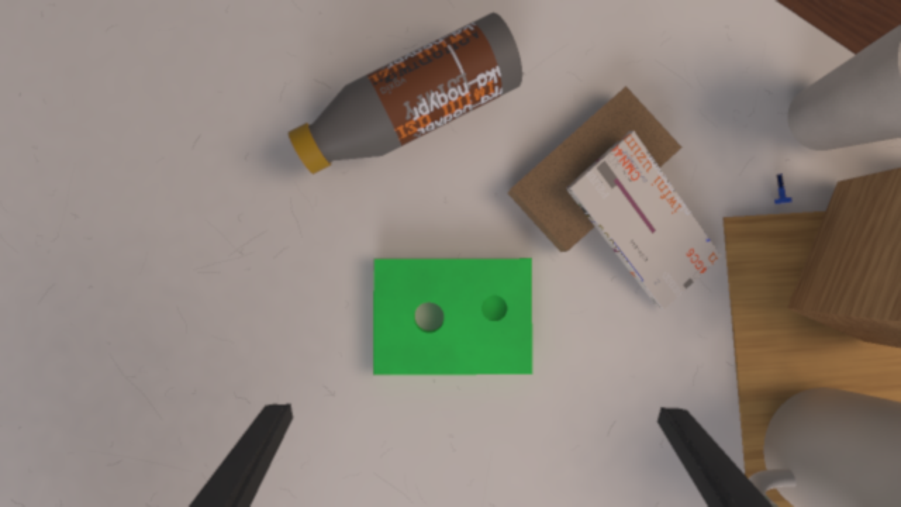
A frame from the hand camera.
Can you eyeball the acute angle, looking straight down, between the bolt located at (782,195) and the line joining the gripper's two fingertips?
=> 83°
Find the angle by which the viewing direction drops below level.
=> 88°
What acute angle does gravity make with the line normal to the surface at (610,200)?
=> 12°
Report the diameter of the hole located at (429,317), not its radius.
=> 2.1cm
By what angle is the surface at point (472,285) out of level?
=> 0°
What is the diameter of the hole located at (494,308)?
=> 1.8cm
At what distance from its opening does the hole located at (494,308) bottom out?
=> 0.5cm
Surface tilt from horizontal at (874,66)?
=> 82°
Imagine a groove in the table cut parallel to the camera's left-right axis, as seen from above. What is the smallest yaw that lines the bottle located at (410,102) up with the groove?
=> 27°
